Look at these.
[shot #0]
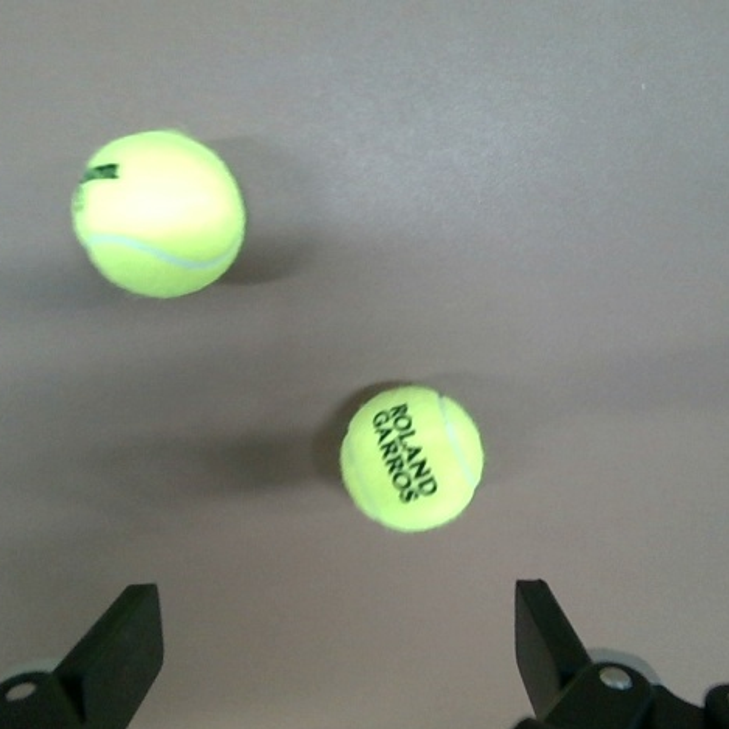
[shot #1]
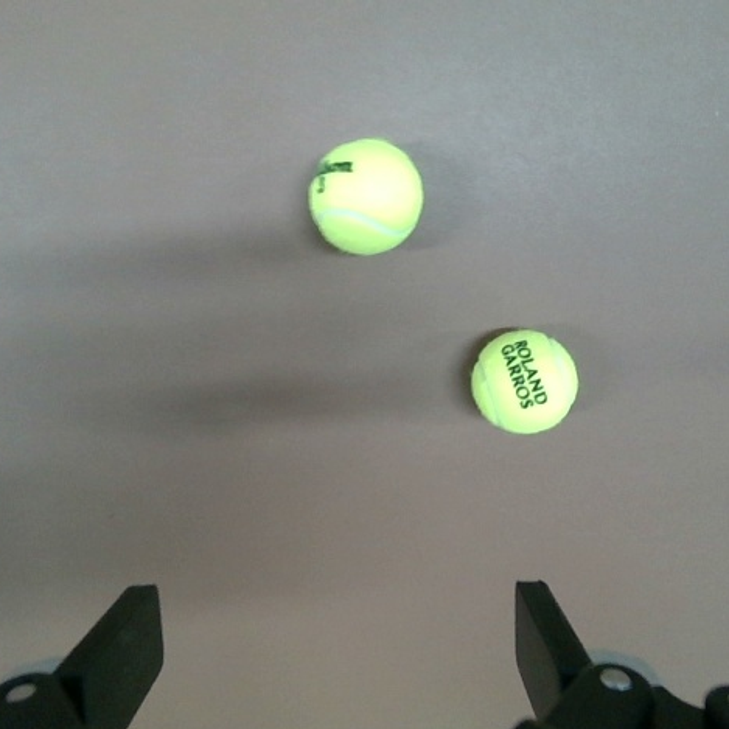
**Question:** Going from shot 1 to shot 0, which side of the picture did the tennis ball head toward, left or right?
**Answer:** left

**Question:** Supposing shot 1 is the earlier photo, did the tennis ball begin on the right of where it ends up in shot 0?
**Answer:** yes

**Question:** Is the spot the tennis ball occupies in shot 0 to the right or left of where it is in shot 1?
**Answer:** left

